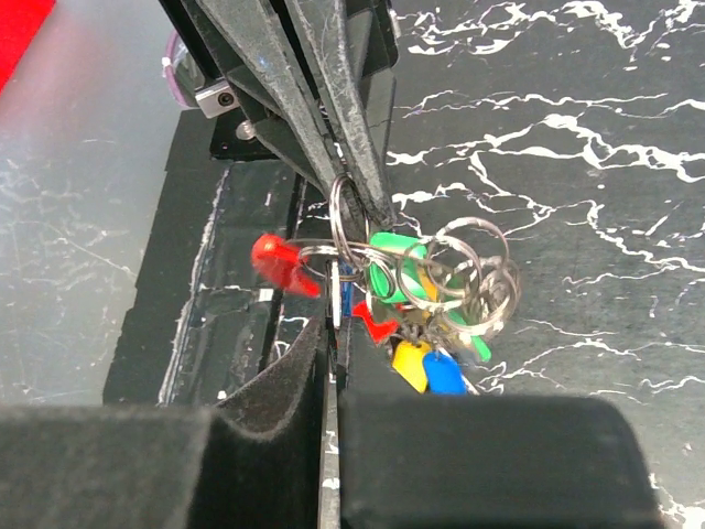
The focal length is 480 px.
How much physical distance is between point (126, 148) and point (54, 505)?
46.7cm

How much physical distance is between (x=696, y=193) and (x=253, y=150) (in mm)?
313

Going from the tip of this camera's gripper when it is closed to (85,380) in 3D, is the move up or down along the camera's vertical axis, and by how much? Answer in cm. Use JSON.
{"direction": "down", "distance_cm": 6.7}

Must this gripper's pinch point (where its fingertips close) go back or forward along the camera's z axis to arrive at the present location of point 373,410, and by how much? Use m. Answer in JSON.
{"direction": "back", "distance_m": 0.116}

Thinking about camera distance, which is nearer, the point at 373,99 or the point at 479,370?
the point at 373,99

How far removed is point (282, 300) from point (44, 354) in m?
0.200

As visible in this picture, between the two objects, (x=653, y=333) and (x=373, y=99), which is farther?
(x=653, y=333)

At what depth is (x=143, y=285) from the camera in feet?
1.222

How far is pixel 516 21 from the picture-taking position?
374 mm

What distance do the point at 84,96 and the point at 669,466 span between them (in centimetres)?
56.9

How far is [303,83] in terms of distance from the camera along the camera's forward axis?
122 mm

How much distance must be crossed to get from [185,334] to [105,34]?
0.371 m

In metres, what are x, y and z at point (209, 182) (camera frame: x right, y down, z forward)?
(-0.117, -0.067, 0.394)

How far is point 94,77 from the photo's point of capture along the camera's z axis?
49.1cm

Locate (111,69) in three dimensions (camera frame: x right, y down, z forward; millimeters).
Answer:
(-245, -198, 489)

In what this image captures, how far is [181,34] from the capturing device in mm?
165

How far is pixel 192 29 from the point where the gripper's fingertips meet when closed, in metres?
0.112

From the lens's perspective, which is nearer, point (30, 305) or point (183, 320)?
point (183, 320)

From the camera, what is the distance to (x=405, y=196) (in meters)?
0.341

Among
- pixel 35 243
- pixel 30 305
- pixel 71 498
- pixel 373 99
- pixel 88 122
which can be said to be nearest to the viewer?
pixel 71 498

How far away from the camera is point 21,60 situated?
21.28 inches

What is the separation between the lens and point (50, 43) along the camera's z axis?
53.7cm

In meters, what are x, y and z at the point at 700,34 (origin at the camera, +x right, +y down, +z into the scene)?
(0.243, -0.161, 0.328)

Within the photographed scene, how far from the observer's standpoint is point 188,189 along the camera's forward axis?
39.8cm

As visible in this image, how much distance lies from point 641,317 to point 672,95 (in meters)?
0.160

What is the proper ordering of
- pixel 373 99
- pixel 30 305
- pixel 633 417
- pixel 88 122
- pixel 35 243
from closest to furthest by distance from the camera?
1. pixel 373 99
2. pixel 633 417
3. pixel 30 305
4. pixel 35 243
5. pixel 88 122

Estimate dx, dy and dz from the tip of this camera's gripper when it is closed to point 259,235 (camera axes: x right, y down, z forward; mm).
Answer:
(-66, -41, 216)
